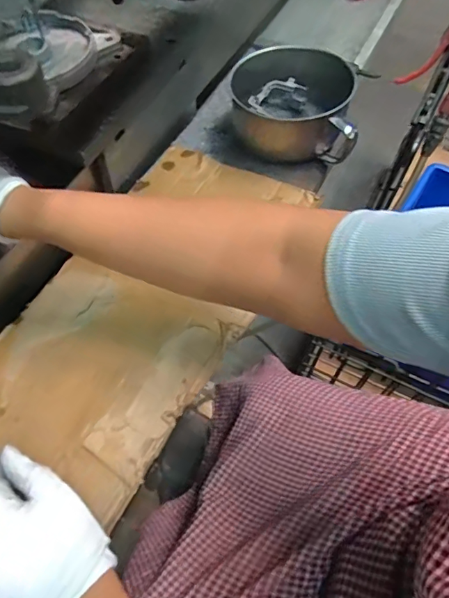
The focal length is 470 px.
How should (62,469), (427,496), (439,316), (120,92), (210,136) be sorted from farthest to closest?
(210,136) → (120,92) → (427,496) → (62,469) → (439,316)

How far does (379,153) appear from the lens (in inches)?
67.58

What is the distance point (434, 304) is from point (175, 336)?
0.265m

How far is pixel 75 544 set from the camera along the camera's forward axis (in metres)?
0.330

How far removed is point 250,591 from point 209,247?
33.0 cm

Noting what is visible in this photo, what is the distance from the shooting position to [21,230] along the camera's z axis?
1.184ft

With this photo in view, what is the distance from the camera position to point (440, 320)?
0.245m

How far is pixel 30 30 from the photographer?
20.44 inches

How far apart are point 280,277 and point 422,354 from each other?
102 mm

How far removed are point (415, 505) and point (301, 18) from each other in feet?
2.514

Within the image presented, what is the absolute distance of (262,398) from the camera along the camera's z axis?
2.119ft

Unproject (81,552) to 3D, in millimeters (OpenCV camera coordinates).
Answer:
(-101, 179, 329)

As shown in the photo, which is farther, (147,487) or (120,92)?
(147,487)

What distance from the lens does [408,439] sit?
20.52 inches

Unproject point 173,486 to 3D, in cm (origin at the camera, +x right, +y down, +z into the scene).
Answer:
(-11.0, 40.0, 99.8)

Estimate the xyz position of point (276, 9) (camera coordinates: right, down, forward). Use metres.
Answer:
(0.086, -0.486, 0.773)

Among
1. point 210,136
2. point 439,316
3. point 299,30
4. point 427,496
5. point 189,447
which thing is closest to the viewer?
point 439,316

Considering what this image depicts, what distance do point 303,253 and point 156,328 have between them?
205 millimetres

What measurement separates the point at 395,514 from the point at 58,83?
1.763ft

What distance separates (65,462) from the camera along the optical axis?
387mm

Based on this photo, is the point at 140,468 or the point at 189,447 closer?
the point at 140,468

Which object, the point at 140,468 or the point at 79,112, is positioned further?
the point at 79,112

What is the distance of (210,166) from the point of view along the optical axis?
58.3 centimetres
